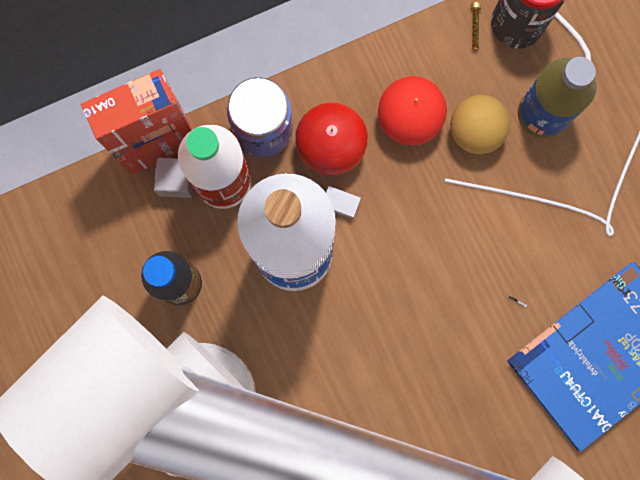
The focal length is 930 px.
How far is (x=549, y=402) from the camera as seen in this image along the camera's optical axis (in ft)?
3.364

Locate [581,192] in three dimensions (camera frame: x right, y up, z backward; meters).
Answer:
(0.302, 0.055, -1.071)

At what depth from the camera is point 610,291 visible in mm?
1041

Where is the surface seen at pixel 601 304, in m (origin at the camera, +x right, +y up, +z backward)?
(0.315, -0.072, -1.040)

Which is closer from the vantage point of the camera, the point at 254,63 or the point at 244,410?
the point at 244,410

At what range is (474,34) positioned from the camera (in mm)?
1087

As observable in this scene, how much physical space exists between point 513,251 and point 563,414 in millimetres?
189

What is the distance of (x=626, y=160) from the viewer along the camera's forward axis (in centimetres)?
107.6

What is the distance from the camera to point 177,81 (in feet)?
6.084

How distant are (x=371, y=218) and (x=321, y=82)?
17.2 cm

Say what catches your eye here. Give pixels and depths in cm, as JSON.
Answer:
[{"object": "ball", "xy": [480, 124], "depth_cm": 101.5}]

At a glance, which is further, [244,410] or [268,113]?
[268,113]

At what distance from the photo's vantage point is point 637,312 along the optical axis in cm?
103.8

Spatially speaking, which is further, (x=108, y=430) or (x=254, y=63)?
(x=254, y=63)

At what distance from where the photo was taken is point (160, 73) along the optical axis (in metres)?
0.911

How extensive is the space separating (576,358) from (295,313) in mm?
318

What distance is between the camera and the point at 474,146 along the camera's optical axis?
1030 mm

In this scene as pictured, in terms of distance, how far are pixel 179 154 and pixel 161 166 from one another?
10.6 centimetres
